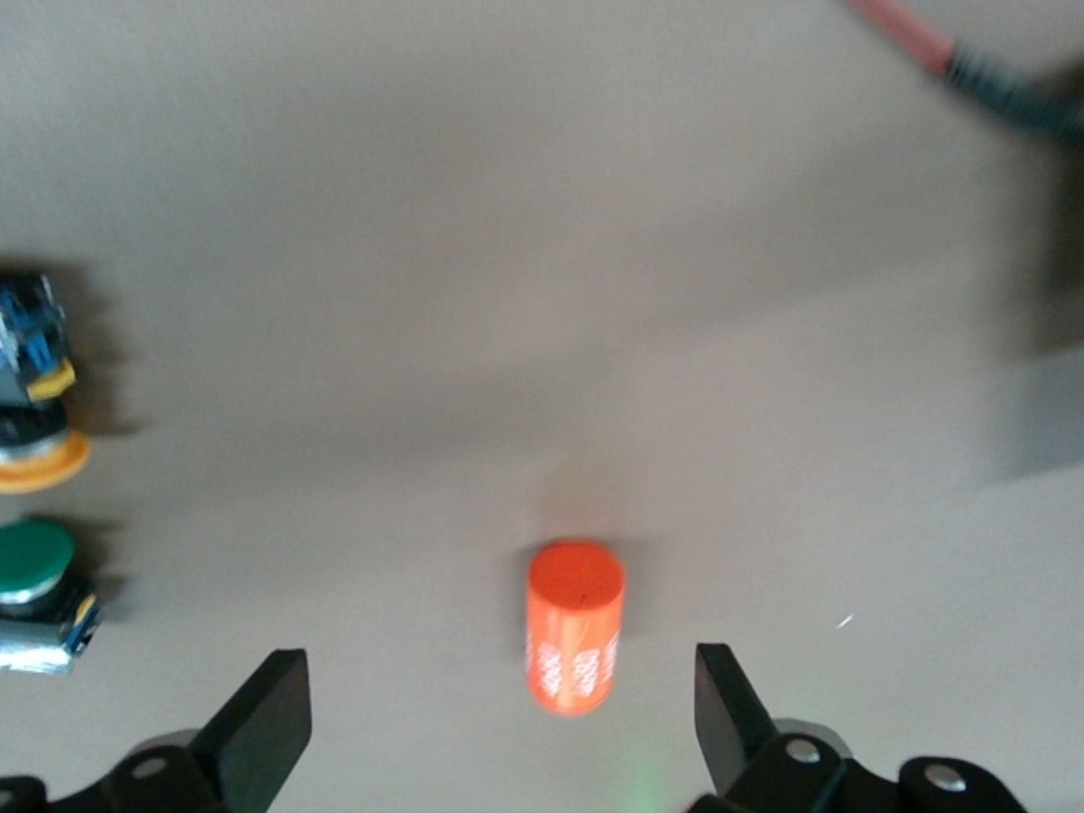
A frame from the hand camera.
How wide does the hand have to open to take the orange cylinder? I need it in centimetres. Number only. 4.3
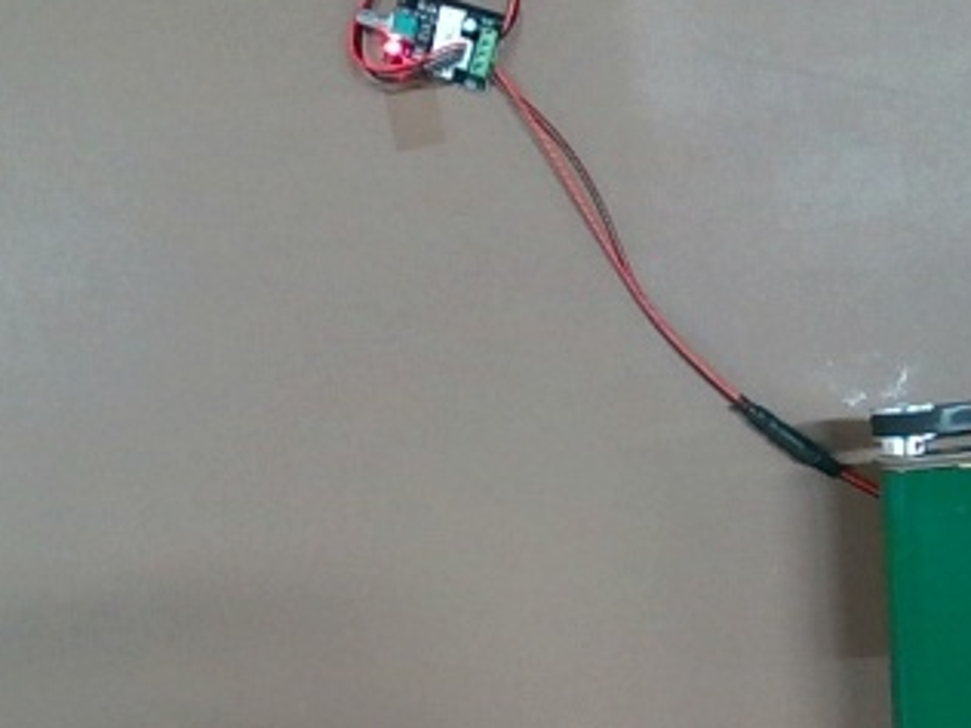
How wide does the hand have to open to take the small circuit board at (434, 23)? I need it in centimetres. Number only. 4.9
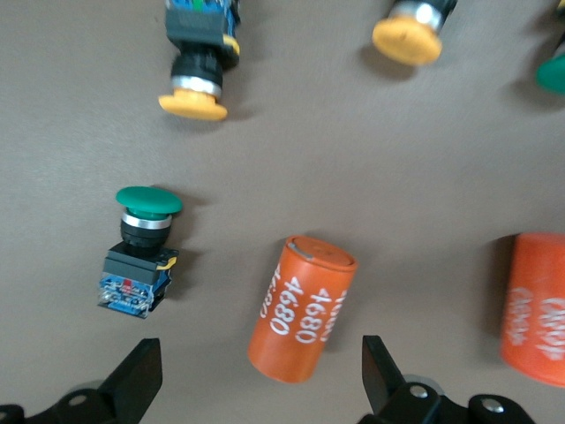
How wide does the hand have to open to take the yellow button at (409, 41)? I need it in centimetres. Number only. 2.4
